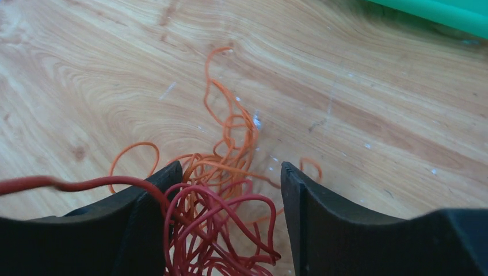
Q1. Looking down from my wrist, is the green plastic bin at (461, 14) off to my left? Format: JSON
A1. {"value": false}

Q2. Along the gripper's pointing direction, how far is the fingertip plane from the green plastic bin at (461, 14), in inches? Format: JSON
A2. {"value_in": 2.7}

